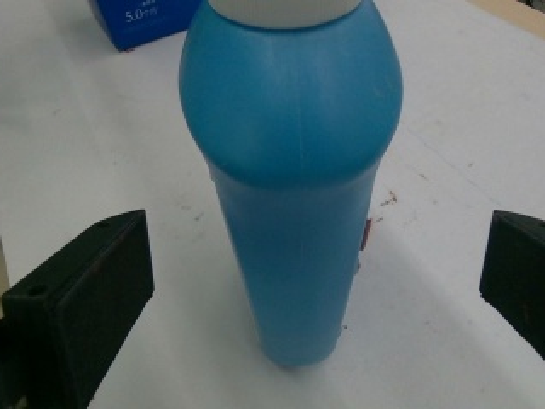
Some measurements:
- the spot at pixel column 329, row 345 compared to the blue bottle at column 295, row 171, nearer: blue bottle at column 295, row 171
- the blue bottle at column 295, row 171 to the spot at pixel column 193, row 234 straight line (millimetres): 189
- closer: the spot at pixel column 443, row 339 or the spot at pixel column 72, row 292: spot at pixel column 72, row 292
